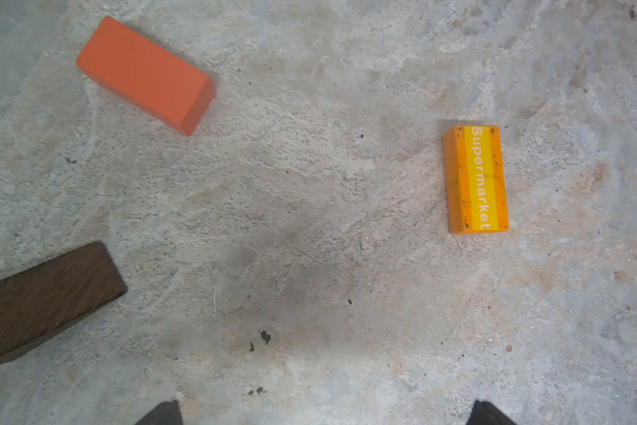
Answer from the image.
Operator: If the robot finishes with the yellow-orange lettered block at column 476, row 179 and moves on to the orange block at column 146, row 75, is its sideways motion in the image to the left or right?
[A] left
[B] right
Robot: [A]
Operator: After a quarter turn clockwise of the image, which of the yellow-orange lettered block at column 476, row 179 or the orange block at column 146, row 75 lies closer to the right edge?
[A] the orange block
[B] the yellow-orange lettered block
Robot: [A]
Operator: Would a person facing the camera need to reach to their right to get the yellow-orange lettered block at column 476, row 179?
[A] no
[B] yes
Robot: [A]
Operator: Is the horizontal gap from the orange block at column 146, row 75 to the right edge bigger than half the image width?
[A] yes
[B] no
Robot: [A]
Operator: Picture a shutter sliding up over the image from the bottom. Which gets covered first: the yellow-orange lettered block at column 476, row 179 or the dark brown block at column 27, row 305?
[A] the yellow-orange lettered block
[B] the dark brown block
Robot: [B]
